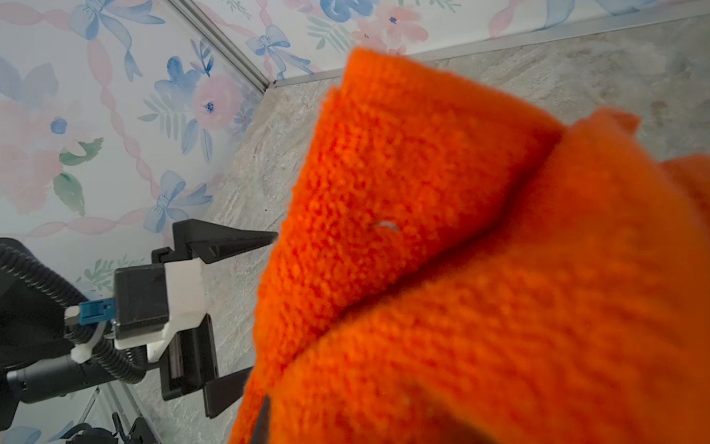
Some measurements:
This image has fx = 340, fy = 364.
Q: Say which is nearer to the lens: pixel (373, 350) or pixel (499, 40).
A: Pixel (373, 350).
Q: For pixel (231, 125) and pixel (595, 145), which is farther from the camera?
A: Pixel (231, 125).
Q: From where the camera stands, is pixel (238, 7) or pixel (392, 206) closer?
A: Pixel (392, 206).
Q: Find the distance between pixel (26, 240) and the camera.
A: 57.2 cm.
